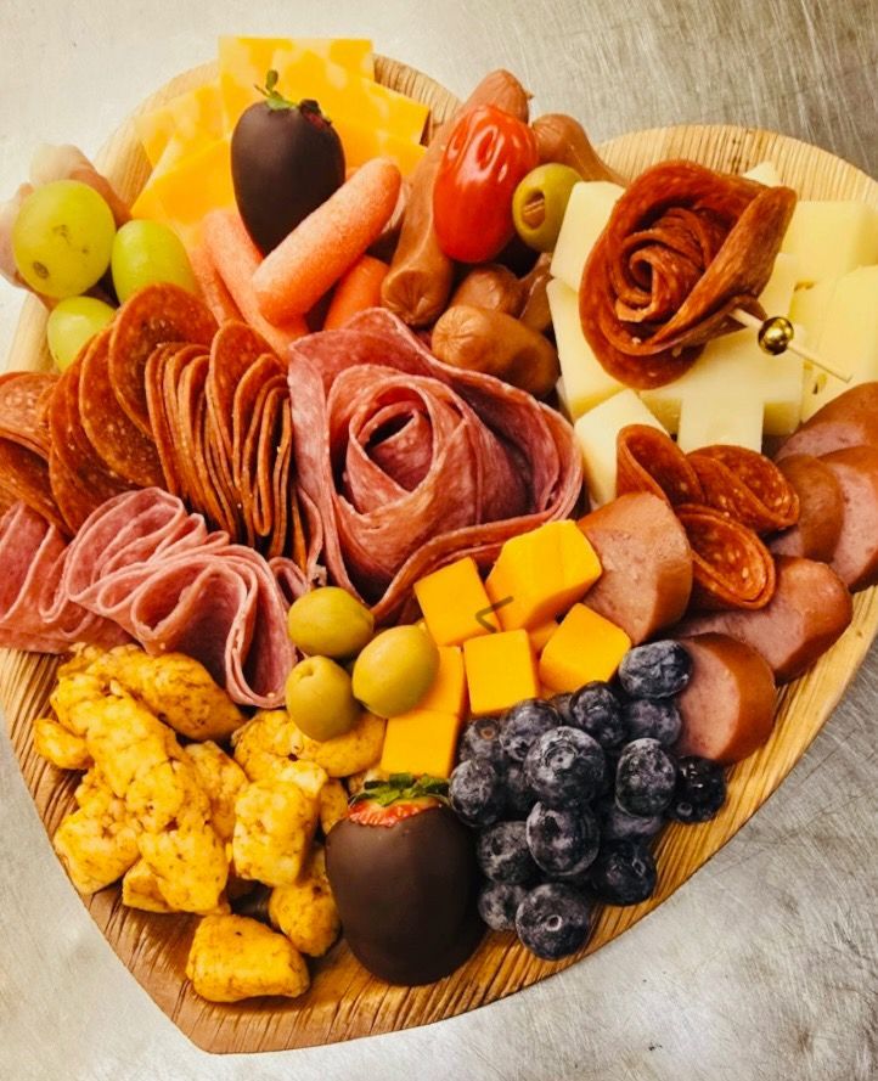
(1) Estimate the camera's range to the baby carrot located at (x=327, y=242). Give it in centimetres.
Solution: 39.7cm
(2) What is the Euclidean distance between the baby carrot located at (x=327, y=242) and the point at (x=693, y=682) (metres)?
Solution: 0.150m
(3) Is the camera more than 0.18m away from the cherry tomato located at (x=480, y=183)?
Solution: Yes
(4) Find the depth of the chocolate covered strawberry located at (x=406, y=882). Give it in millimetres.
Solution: 335mm
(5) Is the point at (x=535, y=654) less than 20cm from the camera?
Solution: No
